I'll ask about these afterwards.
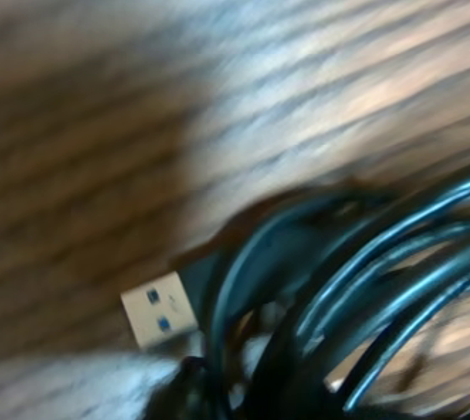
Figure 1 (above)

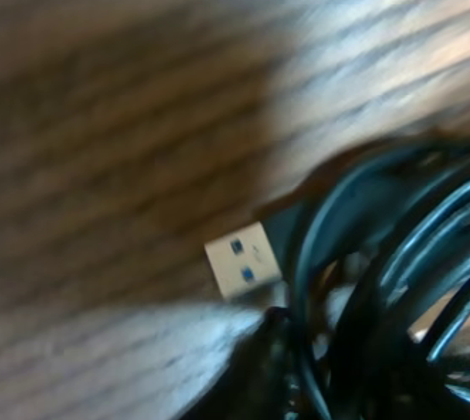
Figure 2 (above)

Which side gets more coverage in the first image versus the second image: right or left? Right.
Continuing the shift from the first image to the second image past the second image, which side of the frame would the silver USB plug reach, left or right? Right.
